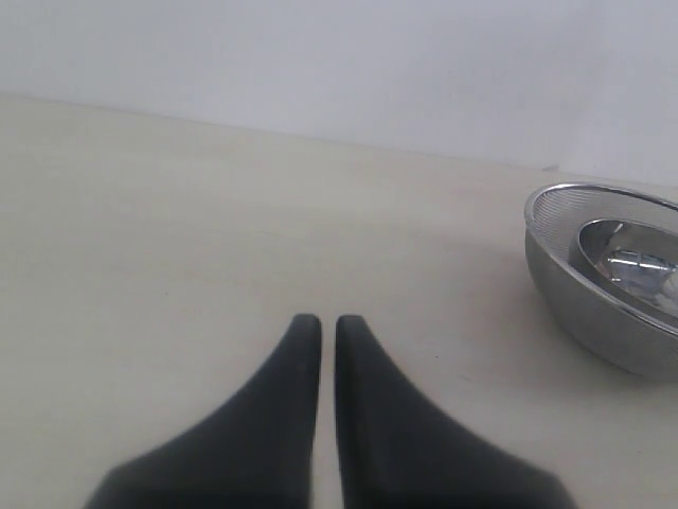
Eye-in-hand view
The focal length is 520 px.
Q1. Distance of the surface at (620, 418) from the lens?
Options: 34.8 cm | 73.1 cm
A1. 34.8 cm

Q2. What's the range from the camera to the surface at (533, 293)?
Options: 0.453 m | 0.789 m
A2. 0.453 m

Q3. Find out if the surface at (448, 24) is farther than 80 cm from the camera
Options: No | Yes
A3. No

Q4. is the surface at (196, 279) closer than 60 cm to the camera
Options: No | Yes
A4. Yes

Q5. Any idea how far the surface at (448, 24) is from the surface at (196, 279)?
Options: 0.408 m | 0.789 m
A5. 0.408 m

